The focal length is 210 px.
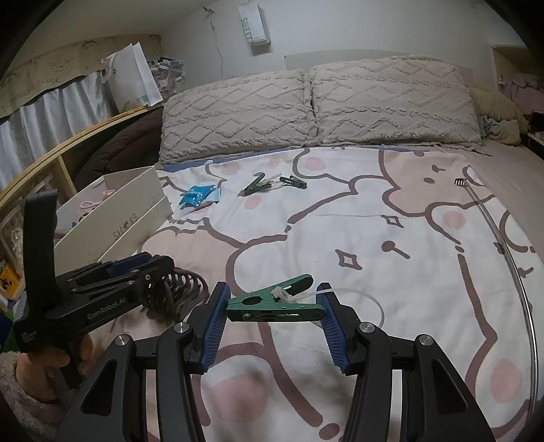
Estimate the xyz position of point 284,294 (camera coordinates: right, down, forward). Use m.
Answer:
(0.006, 0.033, 0.110)

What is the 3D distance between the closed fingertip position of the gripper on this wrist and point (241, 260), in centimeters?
12.6

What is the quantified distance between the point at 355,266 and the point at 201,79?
4.835 feet

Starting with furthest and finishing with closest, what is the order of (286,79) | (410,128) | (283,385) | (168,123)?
1. (168,123)
2. (286,79)
3. (410,128)
4. (283,385)

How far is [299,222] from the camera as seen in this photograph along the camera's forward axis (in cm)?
28.3

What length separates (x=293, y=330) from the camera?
16.5 centimetres

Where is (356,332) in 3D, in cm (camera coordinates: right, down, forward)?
(3.3, 4.0, 7.3)

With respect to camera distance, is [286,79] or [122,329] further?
[286,79]

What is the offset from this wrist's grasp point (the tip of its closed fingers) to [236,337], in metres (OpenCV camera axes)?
(-0.034, 0.054, 0.037)

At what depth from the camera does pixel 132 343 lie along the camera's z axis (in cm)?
6.0

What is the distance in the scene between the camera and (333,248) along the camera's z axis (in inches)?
9.13

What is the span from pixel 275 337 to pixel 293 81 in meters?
0.82

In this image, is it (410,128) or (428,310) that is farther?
(410,128)

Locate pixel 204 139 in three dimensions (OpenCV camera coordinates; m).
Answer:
(-0.260, -0.355, 0.701)

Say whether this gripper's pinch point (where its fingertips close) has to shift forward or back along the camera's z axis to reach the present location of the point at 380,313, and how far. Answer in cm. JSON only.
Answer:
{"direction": "forward", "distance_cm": 2.7}

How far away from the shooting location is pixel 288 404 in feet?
0.37

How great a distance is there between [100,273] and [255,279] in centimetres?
17.4

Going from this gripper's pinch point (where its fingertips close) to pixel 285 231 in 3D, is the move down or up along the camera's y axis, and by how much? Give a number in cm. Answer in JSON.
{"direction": "up", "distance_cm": 4.0}

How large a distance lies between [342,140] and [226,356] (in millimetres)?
651

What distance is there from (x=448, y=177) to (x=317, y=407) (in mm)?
437

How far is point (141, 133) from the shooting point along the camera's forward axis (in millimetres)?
681

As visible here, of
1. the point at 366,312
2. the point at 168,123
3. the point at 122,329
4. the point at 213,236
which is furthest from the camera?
the point at 168,123

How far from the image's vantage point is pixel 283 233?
0.893 ft

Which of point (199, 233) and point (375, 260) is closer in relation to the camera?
point (375, 260)

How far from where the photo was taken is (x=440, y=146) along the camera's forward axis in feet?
1.57

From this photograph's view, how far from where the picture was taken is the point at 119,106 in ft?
2.38

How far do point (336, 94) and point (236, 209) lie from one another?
1.927ft
